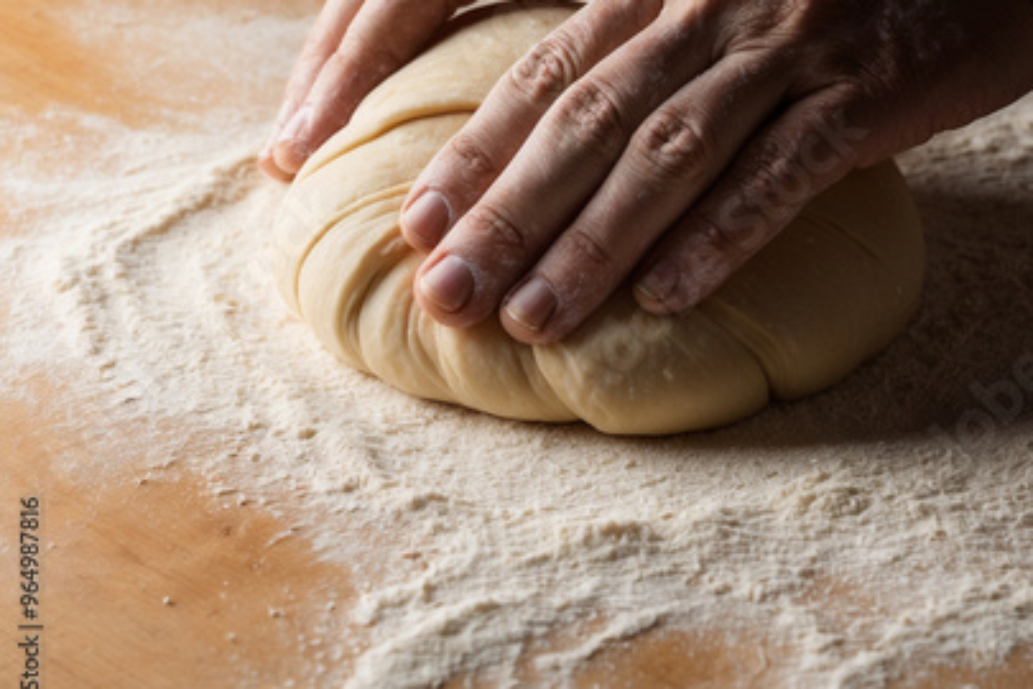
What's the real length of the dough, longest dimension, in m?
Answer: 0.175 meters
